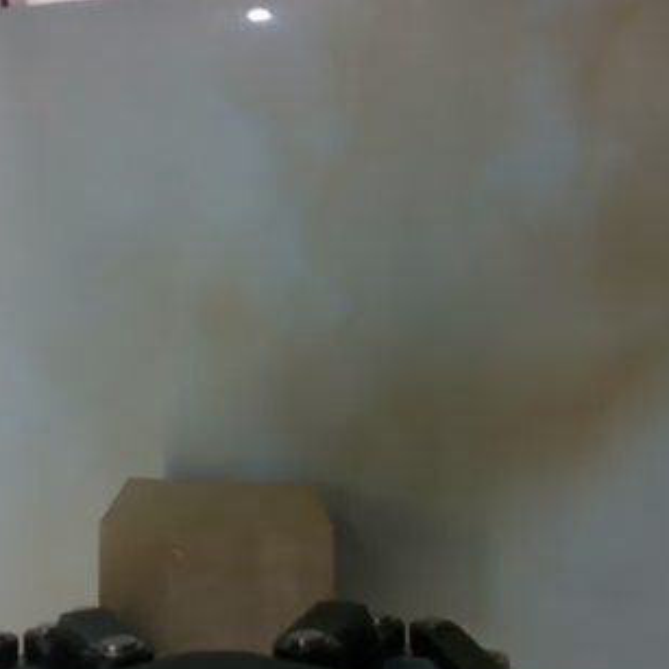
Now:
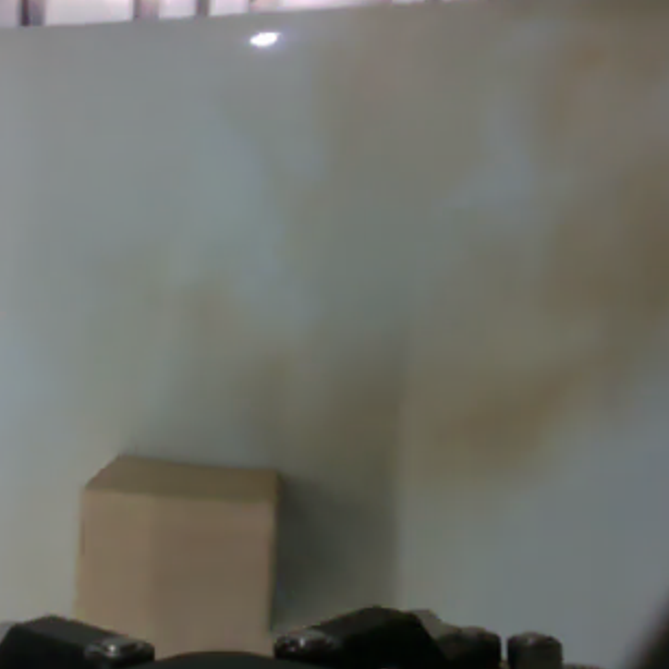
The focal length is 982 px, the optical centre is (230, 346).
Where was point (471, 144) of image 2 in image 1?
[493, 117]
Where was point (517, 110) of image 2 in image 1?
[542, 77]
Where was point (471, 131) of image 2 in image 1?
[493, 103]
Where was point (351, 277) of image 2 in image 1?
[369, 266]
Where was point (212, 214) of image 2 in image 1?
[217, 204]
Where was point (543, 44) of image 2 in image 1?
[568, 4]
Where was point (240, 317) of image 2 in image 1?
[252, 313]
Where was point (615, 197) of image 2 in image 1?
[651, 167]
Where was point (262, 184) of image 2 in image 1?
[269, 169]
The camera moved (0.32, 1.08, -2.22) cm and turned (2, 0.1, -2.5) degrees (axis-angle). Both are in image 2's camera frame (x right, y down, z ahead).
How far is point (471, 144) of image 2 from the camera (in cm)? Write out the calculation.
In image 1: (493, 117)
Lens distortion: small
With the camera's turn undone = (493, 117) rotated by (-2, -0.1, 2.5) degrees = (498, 164)
Parallax in x = 498 - 471 = 27 px
Pixels from centre = 498 - 230 = 268 px
Depth = (focal length * move right - pixels from centre * move ahead) / parallax = (982 * 0.32 - 268 * (-2.22)) / 27 = (314.24 - (-594.96)) / 27 = 909.2 / 27 = 33.7 cm
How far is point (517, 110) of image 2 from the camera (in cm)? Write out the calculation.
In image 1: (542, 77)
Lens distortion: small
With the camera's turn undone = (542, 77) rotated by (-2, -0.1, 2.5) degrees = (548, 127)
Parallax in x = 548 - 517 = 31 px
Pixels from centre = 548 - 230 = 318 px
Depth = (focal length * move right - pixels from centre * move ahead) / parallax = (982 * 0.32 - 318 * (-2.22)) / 31 = (314.24 - (-705.96)) / 31 = 1020.2 / 31 = 32.9 cm
